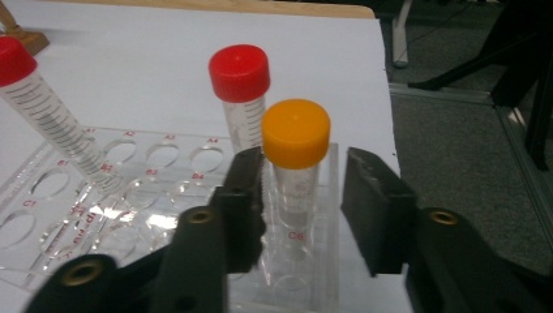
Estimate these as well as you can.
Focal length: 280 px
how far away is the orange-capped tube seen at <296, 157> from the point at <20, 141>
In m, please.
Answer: 0.294 m
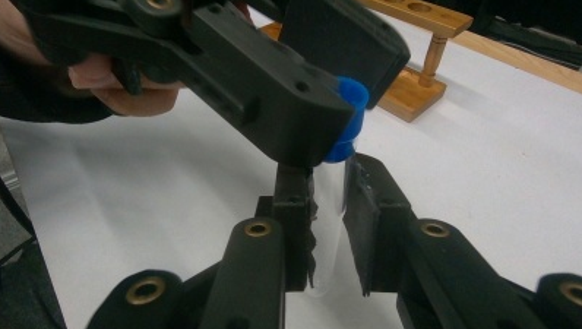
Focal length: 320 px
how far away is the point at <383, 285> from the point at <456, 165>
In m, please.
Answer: 0.230 m
